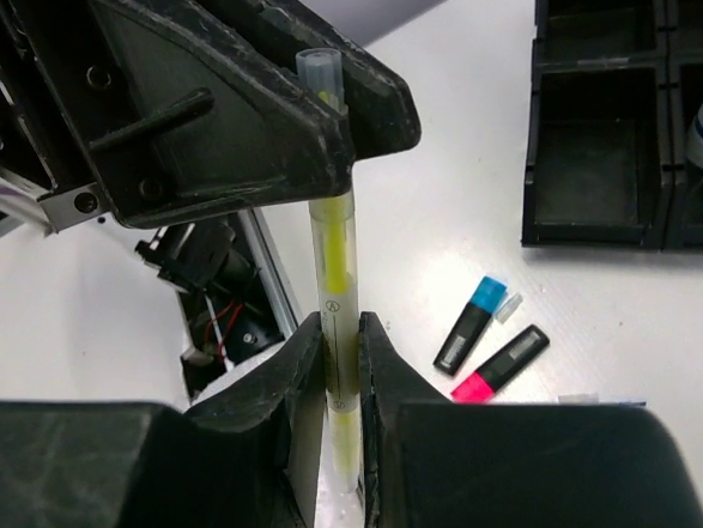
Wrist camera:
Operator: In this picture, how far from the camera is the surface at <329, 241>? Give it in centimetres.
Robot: ~11.0 centimetres.
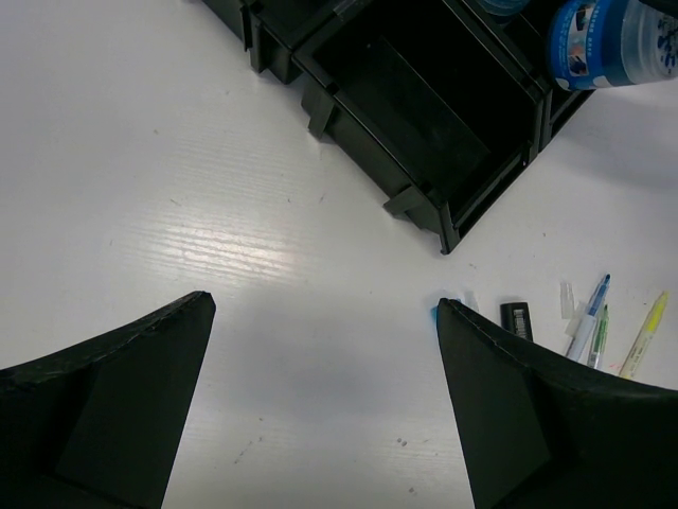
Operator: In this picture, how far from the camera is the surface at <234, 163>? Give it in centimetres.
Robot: ~33.3 centimetres.
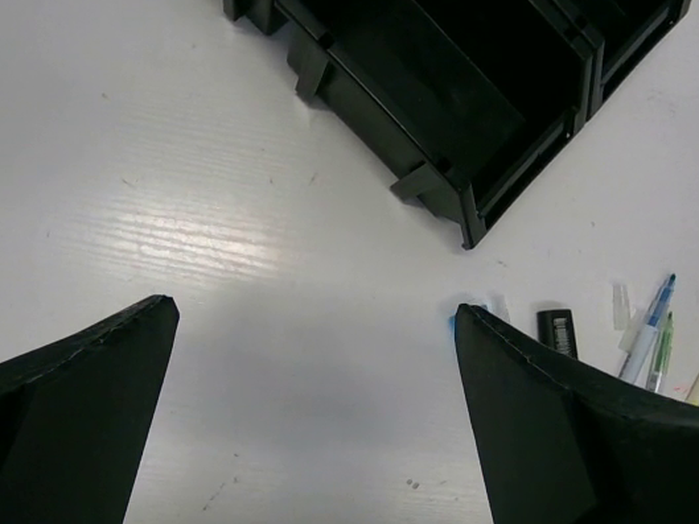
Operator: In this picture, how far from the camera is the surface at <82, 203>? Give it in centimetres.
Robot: ~31.0 centimetres.
